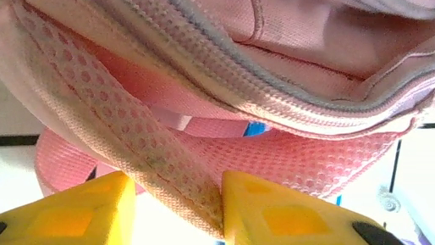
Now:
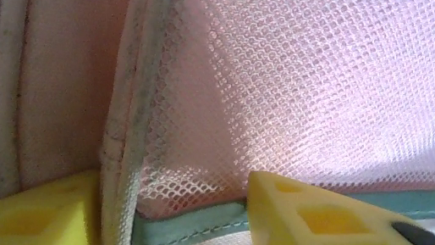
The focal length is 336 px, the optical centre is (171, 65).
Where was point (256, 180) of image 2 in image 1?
on the gripper
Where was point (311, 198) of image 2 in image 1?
on the gripper
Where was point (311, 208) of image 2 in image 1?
on the gripper
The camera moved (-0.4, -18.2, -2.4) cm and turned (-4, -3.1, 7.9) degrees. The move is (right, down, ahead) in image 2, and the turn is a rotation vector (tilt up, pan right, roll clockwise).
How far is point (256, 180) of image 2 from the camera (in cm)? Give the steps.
In image 1: it moves with the camera, so can't triangulate
Estimated depth ≈ 8.7 cm
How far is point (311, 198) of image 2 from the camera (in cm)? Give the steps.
In image 1: it moves with the camera, so can't triangulate
Estimated depth ≈ 7.4 cm
